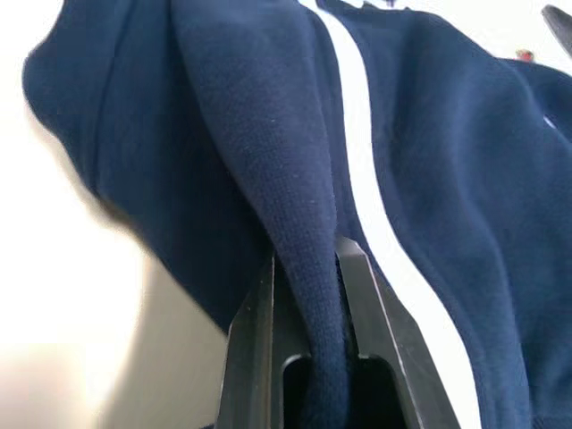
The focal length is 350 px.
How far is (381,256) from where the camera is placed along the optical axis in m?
0.100

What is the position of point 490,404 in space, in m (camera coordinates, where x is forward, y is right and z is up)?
(0.088, 0.052, -0.048)

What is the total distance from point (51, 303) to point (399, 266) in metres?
0.098

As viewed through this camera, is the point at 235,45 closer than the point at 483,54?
Yes

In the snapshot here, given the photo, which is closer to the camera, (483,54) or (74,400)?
(74,400)

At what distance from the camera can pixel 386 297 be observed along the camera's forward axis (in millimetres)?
65

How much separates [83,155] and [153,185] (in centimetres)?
2.2

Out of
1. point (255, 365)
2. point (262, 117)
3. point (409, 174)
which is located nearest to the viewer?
point (255, 365)

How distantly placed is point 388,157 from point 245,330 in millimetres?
86

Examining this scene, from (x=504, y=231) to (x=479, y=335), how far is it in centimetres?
4.2

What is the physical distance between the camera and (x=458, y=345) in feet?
0.292

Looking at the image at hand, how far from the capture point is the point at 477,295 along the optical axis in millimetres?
102

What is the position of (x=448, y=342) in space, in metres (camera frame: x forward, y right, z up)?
(0.089, 0.042, -0.033)

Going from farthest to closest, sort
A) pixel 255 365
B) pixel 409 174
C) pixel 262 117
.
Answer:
pixel 409 174 > pixel 262 117 > pixel 255 365

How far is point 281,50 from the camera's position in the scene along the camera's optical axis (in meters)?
0.098

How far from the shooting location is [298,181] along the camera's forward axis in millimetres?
71

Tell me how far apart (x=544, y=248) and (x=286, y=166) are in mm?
102

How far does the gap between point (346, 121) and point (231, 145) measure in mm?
57

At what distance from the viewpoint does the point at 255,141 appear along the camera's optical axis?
0.248 feet

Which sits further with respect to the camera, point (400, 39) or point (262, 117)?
point (400, 39)

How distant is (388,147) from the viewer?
0.413 feet

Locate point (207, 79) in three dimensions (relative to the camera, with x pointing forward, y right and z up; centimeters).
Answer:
(8.6, -1.8, 3.3)

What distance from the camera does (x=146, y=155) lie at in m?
0.100
